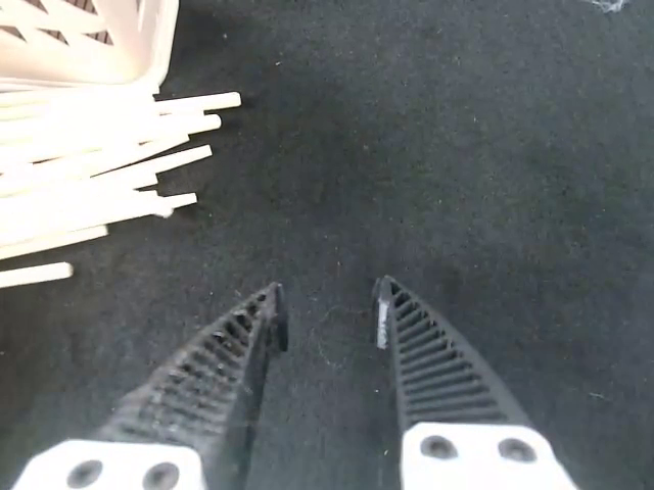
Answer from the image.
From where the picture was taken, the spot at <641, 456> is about 17.0 centimeters away.
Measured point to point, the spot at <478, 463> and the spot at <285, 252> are 12.3 centimeters apart.
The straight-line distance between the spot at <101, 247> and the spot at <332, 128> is 10.8 centimeters.
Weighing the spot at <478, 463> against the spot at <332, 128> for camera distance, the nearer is the spot at <478, 463>.
